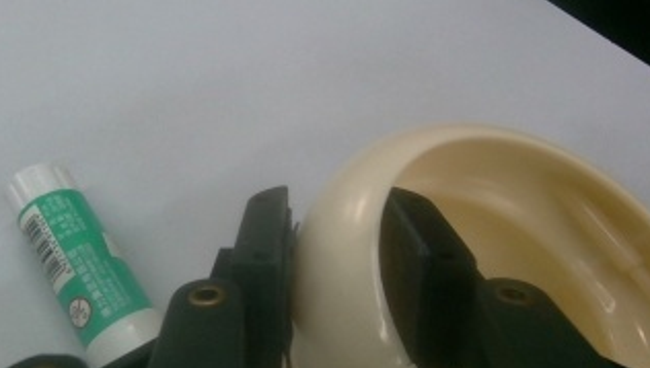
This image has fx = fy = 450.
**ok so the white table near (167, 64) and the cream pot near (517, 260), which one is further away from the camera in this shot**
the white table

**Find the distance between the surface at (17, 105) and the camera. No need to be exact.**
20cm

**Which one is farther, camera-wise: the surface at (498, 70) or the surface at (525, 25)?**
the surface at (525, 25)

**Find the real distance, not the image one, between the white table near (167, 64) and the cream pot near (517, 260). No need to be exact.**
20cm

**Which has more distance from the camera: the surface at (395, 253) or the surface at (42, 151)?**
the surface at (42, 151)

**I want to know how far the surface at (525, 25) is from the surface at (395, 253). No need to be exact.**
36cm

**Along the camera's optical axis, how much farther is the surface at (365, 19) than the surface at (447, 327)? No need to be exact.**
25cm

